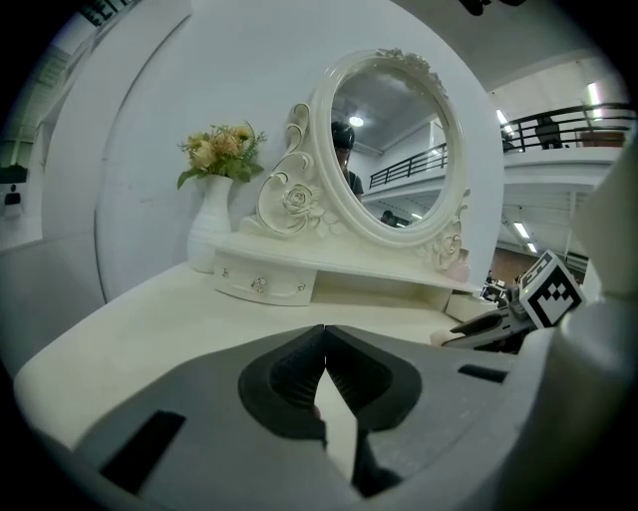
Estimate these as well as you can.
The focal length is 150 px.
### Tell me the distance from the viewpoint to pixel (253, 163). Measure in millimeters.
Estimated at 304 millimeters.

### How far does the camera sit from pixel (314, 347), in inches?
It's 3.4 inches away.

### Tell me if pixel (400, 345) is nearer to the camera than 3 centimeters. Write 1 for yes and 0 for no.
0

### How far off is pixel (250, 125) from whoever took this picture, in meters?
I'd say 0.277 meters.

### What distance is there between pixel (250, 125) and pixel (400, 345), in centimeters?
They're about 46.5 centimeters apart.

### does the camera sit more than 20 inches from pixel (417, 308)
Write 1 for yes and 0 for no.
0

